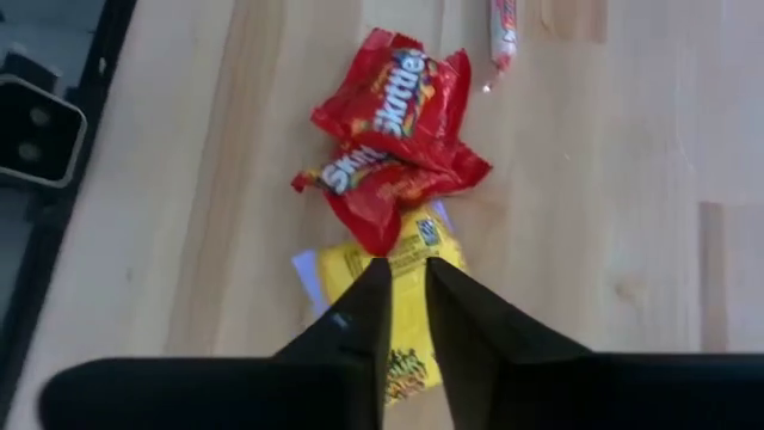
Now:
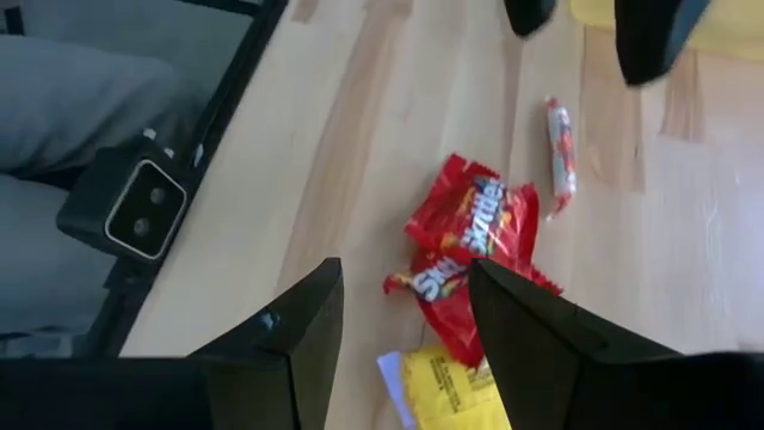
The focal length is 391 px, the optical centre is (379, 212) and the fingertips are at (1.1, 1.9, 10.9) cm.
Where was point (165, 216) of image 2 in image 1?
[59, 138]
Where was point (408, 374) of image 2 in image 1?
[324, 271]
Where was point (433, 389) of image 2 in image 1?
[348, 283]
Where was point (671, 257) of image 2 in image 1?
[629, 113]
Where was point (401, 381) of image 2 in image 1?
[318, 279]
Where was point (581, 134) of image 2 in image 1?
out of view
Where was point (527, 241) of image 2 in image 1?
[455, 116]
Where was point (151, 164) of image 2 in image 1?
[18, 82]
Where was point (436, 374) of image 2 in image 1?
[350, 268]
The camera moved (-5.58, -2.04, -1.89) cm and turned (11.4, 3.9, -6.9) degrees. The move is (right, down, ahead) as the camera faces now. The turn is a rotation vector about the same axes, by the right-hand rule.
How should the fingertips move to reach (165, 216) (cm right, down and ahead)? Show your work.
Same point in image 1: (59, 138)
Lens distortion: small
Without the rotation = (59, 138) rotated by (-11.4, -3.9, 6.9) degrees = (29, 174)
Shift in x = 29 - 165 = -136 px
Pixels from centre = 29 - 379 = -350 px
Depth = (focal length * move right - pixels from centre * move ahead) / shift = (391 * (-5.58) - (-350) * (-1.89)) / (-136) = (-2181.78 - 661.5) / (-136) = -2843.28 / (-136) = 20.9 cm
Right of the camera ≈ -11.6 cm
Down from the camera ≈ 0.2 cm
From the fingertips = (right, down, depth) - fingertips = (-11.6, 0.2, 20.9) - (1.1, 1.9, 10.9) = (-12.7, -1.7, 10.0) cm
Between the fingers? no
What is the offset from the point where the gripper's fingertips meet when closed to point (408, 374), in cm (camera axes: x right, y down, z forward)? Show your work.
Same point in image 1: (324, 271)
Lens distortion: small
Without the rotation = (324, 271) rotated by (-11.4, -3.9, 6.9) degrees = (281, 346)
Shift in x = 281 - 408 = -127 px
Pixels from centre = 281 - 379 = -98 px
Depth = (focal length * move right - pixels from centre * move ahead) / shift = (391 * (-5.58) - (-98) * (-1.89)) / (-127) = (-2181.78 - 185.22) / (-127) = -2367 / (-127) = 18.6 cm
Right of the camera = (x - centre x) * depth / focal length = (408 - 379) * 18.6 / 391 = 1.4 cm
Down from the camera = (y - centre y) * depth / focal length = (374 - 212) * 18.6 / 391 = 7.7 cm
From the fingertips = (right, down, depth) - fingertips = (1.4, 7.7, 18.6) - (1.1, 1.9, 10.9) = (0.3, 5.8, 7.7) cm
Between the fingers? no
